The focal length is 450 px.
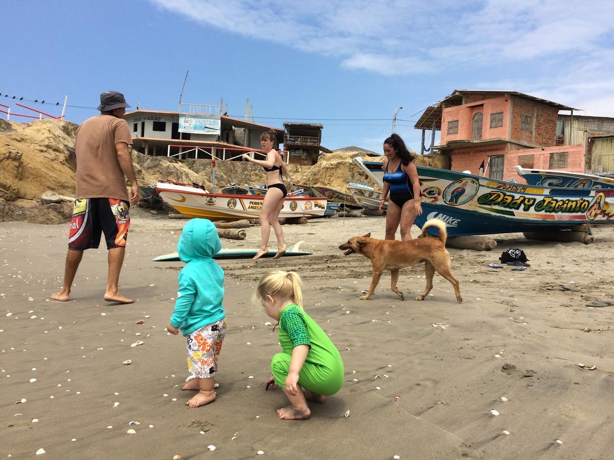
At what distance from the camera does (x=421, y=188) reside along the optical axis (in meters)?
10.2

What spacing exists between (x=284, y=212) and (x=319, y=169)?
1546 cm

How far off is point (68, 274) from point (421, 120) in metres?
38.4

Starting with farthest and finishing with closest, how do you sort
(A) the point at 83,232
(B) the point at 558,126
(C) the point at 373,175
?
1. (B) the point at 558,126
2. (C) the point at 373,175
3. (A) the point at 83,232

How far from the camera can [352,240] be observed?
5441 millimetres

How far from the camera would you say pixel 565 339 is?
3.71 metres

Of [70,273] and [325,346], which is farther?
[70,273]

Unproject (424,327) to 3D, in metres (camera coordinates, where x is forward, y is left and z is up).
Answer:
(4.02, -1.06, -0.88)

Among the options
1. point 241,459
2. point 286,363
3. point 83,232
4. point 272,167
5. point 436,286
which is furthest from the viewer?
point 272,167

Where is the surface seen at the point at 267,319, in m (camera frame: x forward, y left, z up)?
(4.26, 0.37, -0.85)

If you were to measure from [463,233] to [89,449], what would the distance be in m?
10.1

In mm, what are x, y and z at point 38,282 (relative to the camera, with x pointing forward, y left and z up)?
(5945, 3575, -705)

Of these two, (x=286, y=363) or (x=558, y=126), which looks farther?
(x=558, y=126)

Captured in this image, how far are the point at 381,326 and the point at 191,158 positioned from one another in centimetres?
3987

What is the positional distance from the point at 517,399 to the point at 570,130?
3749 centimetres

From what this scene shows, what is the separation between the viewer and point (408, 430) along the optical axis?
2281 mm

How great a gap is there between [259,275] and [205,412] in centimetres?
423

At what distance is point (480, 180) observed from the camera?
1038 centimetres

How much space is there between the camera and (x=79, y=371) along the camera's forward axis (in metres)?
3.03

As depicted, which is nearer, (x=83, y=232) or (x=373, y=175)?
(x=83, y=232)

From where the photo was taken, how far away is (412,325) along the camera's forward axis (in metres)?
4.09

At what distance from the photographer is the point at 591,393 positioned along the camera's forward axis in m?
2.65

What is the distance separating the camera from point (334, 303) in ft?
16.2
